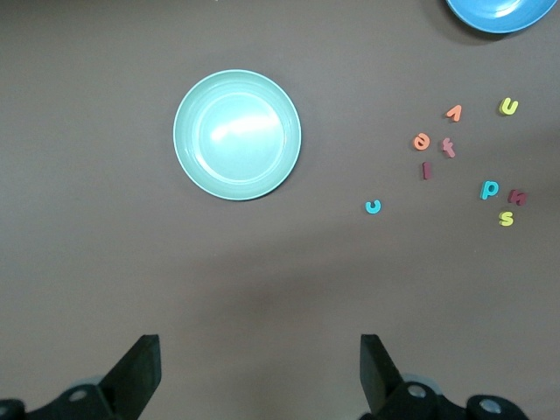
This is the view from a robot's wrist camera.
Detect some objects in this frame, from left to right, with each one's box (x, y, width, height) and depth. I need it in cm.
mint green plate: [173, 70, 128, 130]; 54.2 cm
blue letter: [365, 200, 17, 14]; 56.7 cm
orange letter: [413, 133, 17, 17]; 55.1 cm
pink letter: [442, 137, 14, 21]; 55.3 cm
orange letter: [446, 105, 16, 17]; 54.6 cm
blue letter: [480, 180, 19, 20]; 56.7 cm
yellow letter: [499, 211, 15, 16]; 57.4 cm
yellow letter: [500, 97, 19, 19]; 55.1 cm

